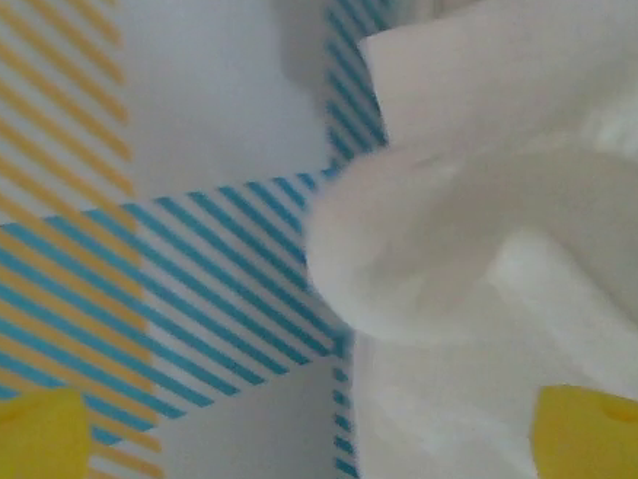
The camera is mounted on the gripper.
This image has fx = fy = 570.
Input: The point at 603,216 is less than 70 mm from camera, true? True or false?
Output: False
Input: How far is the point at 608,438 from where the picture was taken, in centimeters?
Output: Estimated at 7.6 cm.
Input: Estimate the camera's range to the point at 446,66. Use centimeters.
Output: Depth: 16.7 cm.
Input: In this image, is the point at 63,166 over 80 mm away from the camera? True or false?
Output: True
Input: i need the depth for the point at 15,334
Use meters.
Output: About 0.179 m from the camera.
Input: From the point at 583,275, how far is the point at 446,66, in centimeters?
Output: Just about 7.0 cm.
